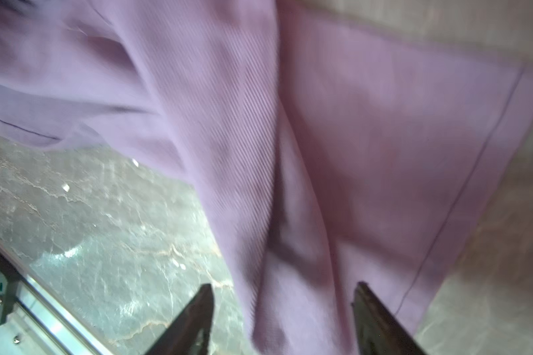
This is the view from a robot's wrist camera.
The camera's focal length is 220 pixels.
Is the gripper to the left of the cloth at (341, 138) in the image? yes
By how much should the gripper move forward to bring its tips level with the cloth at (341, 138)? 7.4 centimeters
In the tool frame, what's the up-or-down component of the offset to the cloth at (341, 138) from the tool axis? up: 4.3 centimeters
